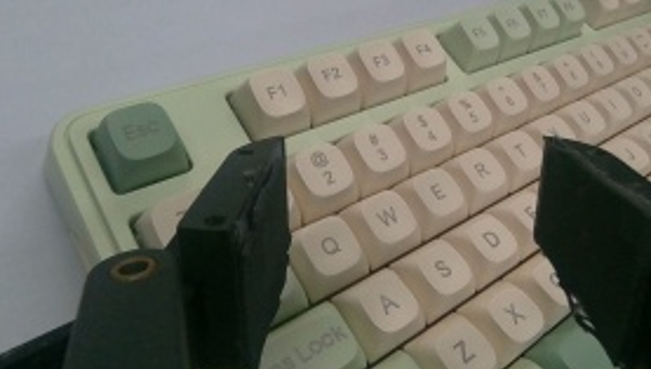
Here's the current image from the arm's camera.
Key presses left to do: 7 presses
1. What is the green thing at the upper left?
The Esc key
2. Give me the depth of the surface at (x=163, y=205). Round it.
approximately 0.12m
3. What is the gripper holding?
The gripper isn't holding anything.
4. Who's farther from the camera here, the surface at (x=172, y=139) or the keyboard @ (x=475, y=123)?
the keyboard @ (x=475, y=123)
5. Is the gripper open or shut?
The gripper is open.
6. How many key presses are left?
There are 7 presses left.
